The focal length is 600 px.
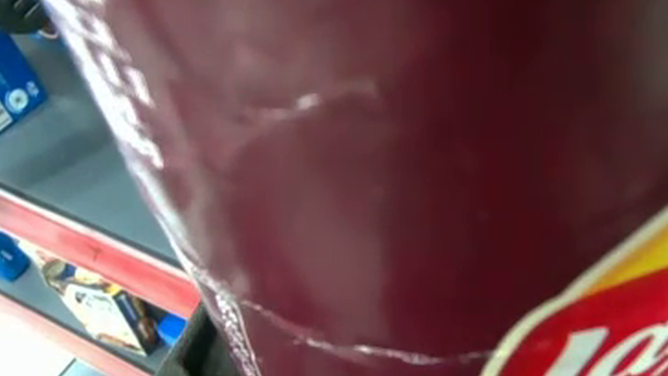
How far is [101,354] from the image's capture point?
0.95 m

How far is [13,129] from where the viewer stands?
2.166 ft

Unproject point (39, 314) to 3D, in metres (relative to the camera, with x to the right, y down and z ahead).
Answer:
(-0.474, 0.208, 0.998)

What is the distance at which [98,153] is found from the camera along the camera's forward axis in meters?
0.61

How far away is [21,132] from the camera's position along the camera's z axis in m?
0.66

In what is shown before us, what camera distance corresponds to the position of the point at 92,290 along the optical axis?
2.721 ft

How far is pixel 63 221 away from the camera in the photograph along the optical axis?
560 millimetres

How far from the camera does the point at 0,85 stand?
633mm

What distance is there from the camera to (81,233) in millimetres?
551

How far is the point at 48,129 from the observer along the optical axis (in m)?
0.65
